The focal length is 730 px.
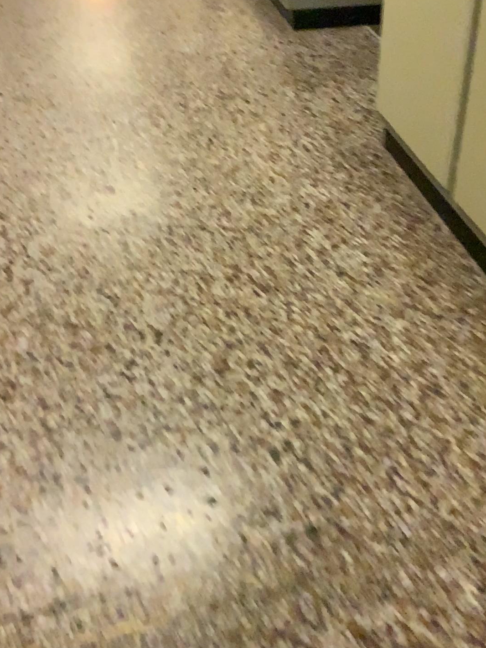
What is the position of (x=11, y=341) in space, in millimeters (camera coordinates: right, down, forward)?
(-589, 43, 1870)

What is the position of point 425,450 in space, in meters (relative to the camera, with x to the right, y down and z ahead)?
(0.38, 0.26, 1.52)

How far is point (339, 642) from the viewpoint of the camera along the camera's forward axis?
48.3 inches

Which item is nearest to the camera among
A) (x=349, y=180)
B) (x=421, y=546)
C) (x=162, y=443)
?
(x=421, y=546)

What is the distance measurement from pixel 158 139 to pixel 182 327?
3.73ft

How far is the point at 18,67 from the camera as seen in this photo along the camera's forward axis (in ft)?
11.4

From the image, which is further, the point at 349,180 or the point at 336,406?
the point at 349,180

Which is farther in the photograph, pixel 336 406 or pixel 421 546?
pixel 336 406

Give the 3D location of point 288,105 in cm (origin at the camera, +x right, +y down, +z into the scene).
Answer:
(18, -89, 291)

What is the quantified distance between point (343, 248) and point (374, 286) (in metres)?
0.20

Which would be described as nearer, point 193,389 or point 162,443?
point 162,443

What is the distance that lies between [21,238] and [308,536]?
1.36m

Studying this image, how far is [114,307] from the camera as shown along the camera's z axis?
1953 millimetres

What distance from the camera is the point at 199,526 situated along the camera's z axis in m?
1.41

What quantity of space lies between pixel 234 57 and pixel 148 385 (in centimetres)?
219

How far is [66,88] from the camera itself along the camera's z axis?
10.6ft

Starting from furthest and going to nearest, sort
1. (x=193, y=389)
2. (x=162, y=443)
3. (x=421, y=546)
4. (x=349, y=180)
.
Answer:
(x=349, y=180) → (x=193, y=389) → (x=162, y=443) → (x=421, y=546)

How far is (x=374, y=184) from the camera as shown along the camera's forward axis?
7.82ft

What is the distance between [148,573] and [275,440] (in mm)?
383

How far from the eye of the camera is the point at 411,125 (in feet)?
7.12

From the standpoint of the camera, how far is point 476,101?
5.73 ft

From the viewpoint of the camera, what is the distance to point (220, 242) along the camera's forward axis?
7.12ft

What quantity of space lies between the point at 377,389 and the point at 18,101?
2246 mm
